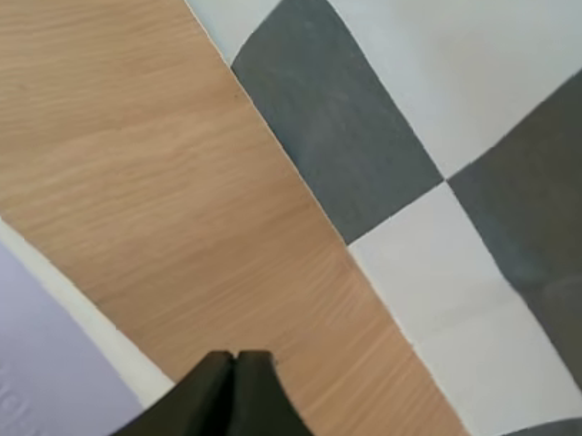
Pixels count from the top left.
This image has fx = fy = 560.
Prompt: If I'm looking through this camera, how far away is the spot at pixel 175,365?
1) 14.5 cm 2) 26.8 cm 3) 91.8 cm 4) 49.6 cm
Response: 2

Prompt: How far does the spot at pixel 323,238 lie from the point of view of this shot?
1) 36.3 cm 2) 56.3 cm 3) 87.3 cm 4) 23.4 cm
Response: 1

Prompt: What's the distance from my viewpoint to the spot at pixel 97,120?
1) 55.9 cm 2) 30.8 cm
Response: 2

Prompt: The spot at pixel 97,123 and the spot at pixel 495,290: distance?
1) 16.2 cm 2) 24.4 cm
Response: 2

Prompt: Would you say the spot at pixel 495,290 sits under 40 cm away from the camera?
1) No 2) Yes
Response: 2

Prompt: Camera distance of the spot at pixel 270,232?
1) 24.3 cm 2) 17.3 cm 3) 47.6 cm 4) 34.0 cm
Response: 4

